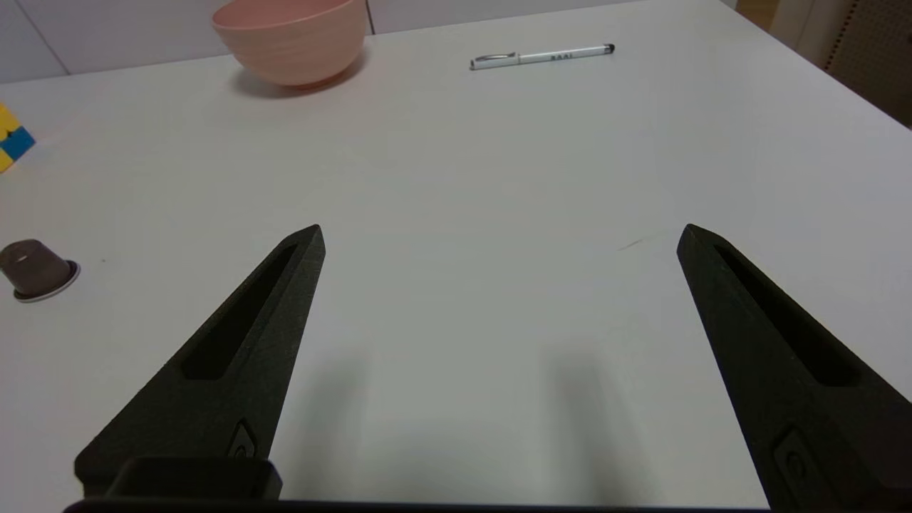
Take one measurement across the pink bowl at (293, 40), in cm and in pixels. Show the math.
True span ≈ 12.9 cm
Opposite edges: (224, 43), (363, 43)
Span in pixels = 363 - 224 = 139 px
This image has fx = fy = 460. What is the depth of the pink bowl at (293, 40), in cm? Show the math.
Distance = focal length × true span / span in pixels = 460 × 12.9 / 139 = 42.7 cm
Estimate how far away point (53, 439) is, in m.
0.214
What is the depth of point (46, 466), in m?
0.204
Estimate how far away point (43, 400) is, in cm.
23.0
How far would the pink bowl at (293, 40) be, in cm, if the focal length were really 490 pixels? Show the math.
Distance = focal length × true span / span in pixels = 490 × 12.9 / 139 = 45.5 cm
